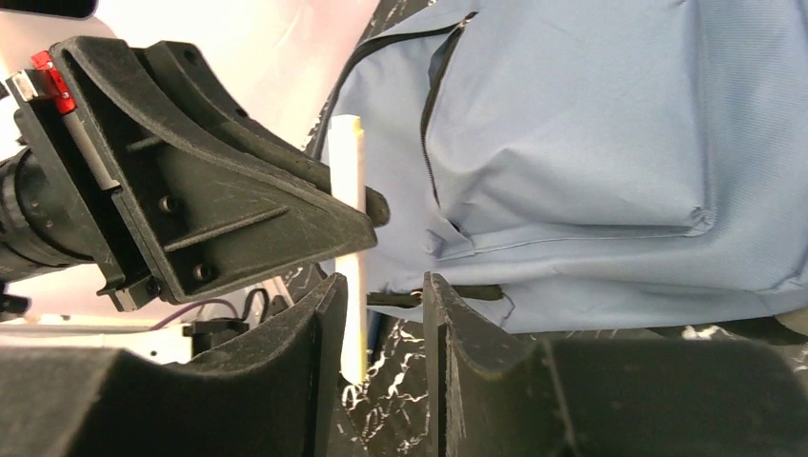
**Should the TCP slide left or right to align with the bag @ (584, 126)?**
right

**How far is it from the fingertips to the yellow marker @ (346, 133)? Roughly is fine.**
2 inches

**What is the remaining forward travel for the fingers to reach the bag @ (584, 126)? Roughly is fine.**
4 inches

